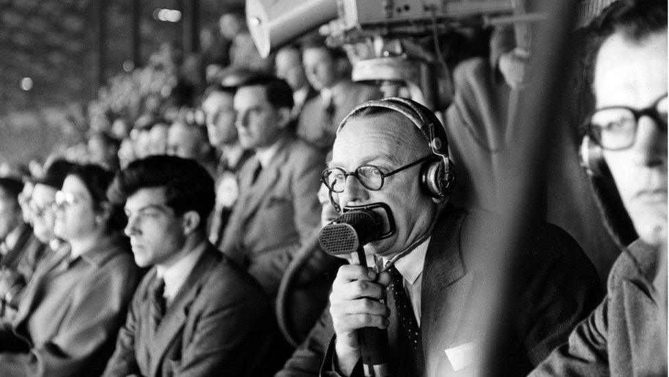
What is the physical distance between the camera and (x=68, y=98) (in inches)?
534

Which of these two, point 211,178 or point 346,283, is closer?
point 346,283

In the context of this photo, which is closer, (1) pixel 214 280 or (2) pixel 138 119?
(1) pixel 214 280

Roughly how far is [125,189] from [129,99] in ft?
17.9

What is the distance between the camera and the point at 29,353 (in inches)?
104

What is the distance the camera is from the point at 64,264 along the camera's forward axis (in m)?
2.87

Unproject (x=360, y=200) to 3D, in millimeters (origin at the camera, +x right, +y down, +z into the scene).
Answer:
(46, 20, 1437)

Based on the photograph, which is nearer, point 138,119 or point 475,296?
point 475,296

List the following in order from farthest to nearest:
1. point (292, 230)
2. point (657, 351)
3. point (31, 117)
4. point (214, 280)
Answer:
point (31, 117) → point (292, 230) → point (214, 280) → point (657, 351)

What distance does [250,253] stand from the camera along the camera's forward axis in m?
2.71

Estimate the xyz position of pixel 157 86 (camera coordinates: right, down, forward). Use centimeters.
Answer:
(-148, -85, 688)

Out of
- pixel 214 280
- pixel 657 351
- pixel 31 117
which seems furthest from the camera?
pixel 31 117

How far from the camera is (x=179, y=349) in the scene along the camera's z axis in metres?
2.17

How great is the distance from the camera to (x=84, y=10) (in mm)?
11242

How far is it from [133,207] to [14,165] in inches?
177

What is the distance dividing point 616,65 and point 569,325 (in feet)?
1.38

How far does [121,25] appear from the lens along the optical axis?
12531 millimetres

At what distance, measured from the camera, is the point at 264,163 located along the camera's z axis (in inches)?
114

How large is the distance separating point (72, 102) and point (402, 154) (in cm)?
1276

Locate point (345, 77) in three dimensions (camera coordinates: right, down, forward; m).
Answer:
(0.05, -0.46, 3.39)

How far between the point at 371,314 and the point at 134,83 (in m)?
7.23

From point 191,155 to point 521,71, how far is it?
7.07 feet

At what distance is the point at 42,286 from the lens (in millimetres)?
2881
